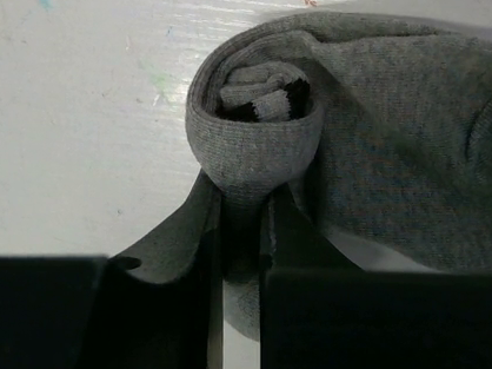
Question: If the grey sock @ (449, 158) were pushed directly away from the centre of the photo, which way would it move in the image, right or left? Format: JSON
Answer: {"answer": "right"}

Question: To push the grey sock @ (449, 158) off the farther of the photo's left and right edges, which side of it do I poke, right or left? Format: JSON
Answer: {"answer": "right"}

